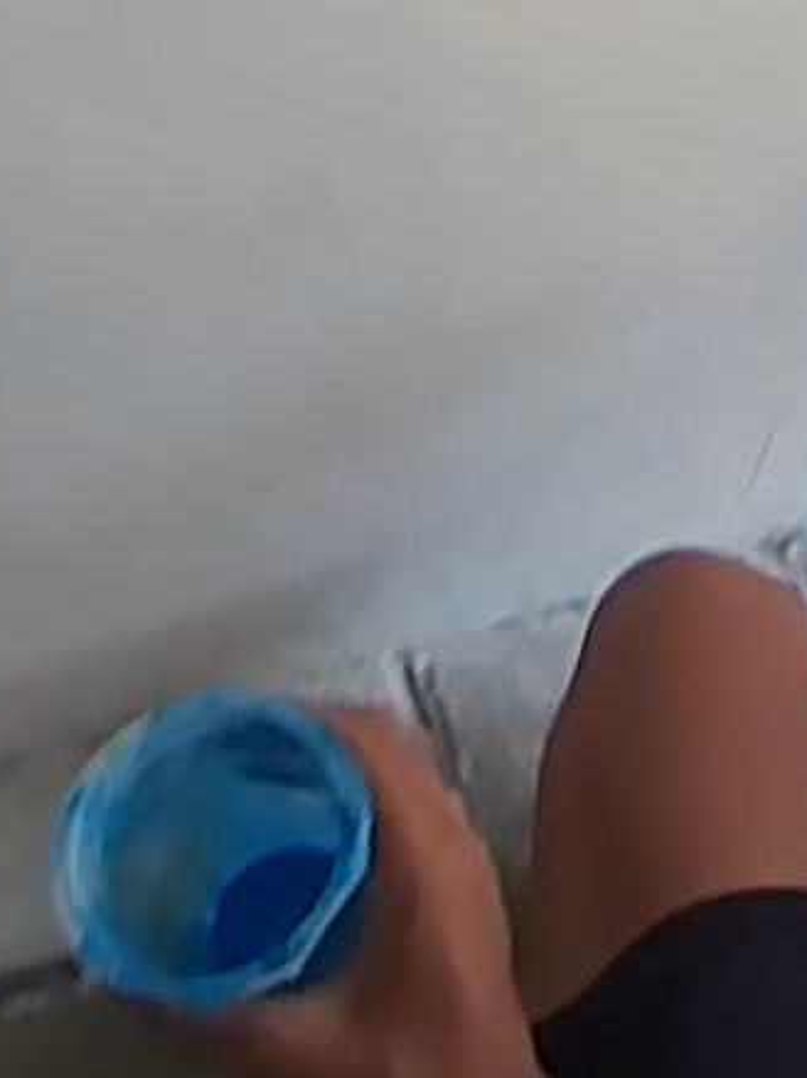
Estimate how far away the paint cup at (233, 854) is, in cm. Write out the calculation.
Edge pixels: (210, 692), (208, 1014)
Actual span ≈ 10.4 cm
Span in the image = √((210 − 208)² + (1014 − 692)²) = 322 px
Focal length ≈ 1930 px
Distance = focal length × actual span ÷ span in the image = 1930 × 10.4 ÷ 322 = 62.3 cm
